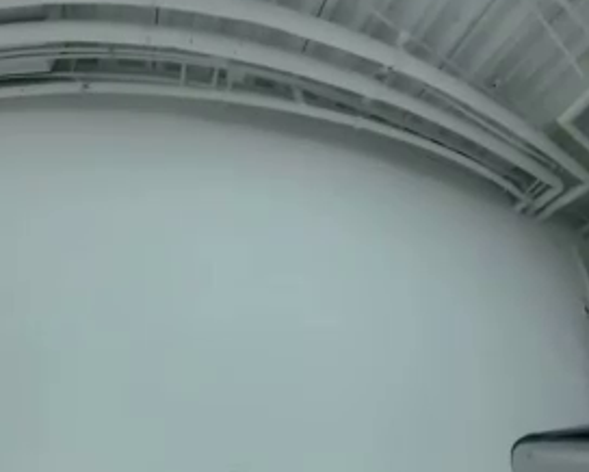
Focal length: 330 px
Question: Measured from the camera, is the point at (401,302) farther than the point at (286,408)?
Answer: yes

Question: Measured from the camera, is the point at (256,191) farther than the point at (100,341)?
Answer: yes

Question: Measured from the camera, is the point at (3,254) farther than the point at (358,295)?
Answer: no

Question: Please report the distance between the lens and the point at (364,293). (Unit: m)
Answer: roughly 1.31 m

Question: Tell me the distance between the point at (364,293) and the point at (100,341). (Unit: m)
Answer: roughly 0.98 m

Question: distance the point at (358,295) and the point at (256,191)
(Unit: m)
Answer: roughly 0.60 m

